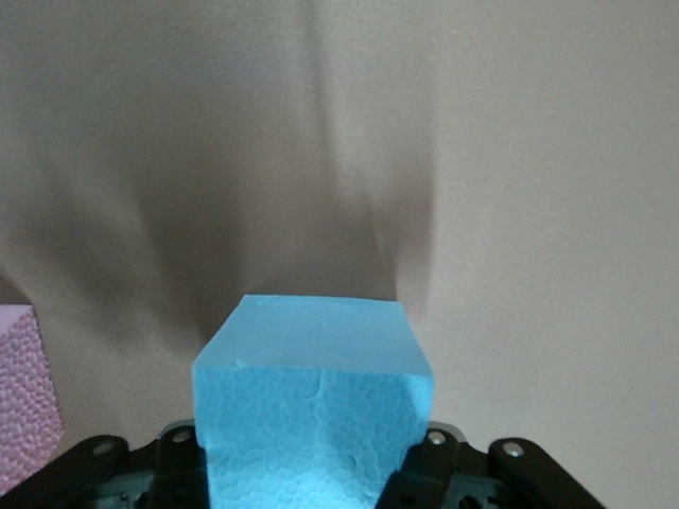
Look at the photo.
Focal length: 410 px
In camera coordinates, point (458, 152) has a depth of 140 mm.
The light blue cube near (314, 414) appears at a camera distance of 102 mm.
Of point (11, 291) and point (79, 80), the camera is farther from point (11, 291).
